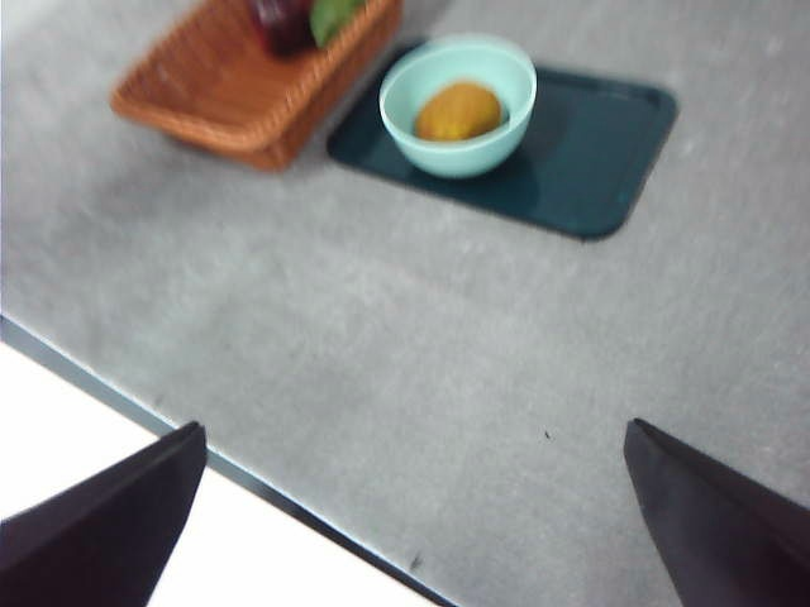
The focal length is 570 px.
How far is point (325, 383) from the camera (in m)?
0.39
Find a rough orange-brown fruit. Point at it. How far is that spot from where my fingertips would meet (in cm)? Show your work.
Where the fingertips would meet: at (419, 438), depth: about 12.3 cm
Rough orange-brown fruit: at (458, 111), depth: about 43.9 cm
Ahead = object depth - fingertip depth = 43.9 - 12.3 = 31.6 cm
Right of the fingertips: about 3.3 cm
Down from the fingertips: about -17.6 cm
Distance = sqrt(ahead^2 + right^2 + down^2) = sqrt(31.6^2 + 3.3^2 + (-17.6)^2) = 36.3 cm
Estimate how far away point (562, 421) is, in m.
0.35
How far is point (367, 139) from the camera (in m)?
0.51
